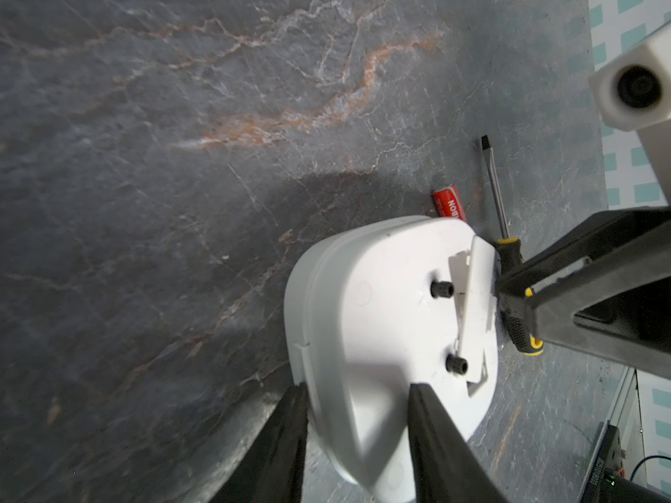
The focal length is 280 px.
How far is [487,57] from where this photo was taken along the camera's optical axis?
21.3 cm

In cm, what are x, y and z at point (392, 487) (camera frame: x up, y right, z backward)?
(-7.0, 1.8, -9.0)

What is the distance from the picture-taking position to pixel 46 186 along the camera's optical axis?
0.255 ft

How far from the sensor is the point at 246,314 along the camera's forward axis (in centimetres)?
10.5

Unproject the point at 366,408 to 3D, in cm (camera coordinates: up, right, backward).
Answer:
(-4.5, 1.0, -8.7)

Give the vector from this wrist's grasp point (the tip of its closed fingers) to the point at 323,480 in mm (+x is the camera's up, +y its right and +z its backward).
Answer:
(-43, -11, -26)

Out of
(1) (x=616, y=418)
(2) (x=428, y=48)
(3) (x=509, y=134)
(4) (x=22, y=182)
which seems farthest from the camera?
(1) (x=616, y=418)

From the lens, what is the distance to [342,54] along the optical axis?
0.132 m

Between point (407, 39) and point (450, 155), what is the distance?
0.228 feet

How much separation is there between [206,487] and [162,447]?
2.1 cm

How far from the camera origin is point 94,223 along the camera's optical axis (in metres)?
0.083

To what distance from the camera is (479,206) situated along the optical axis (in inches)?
7.88

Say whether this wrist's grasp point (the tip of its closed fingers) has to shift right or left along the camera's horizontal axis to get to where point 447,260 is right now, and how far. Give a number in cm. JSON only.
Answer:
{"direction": "right", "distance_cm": 4.1}

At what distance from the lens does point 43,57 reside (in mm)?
78

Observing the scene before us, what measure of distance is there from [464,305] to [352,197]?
68mm

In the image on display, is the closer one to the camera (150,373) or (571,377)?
(150,373)

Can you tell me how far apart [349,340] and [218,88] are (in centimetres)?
9.3

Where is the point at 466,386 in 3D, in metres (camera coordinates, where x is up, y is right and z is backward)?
(-0.054, 0.056, -0.118)

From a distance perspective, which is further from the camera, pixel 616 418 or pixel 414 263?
pixel 616 418

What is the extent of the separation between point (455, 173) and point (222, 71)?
0.146m

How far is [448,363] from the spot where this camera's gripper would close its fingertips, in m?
0.042

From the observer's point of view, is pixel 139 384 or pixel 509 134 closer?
pixel 139 384

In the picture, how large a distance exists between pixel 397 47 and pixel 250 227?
0.129m

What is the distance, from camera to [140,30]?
0.292 ft

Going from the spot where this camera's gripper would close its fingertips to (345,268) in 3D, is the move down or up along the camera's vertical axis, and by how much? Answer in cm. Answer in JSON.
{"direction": "up", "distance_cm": 4.3}

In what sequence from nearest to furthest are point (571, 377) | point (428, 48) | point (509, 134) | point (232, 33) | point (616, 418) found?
point (232, 33) → point (428, 48) → point (509, 134) → point (571, 377) → point (616, 418)

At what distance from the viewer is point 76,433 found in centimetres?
8.0
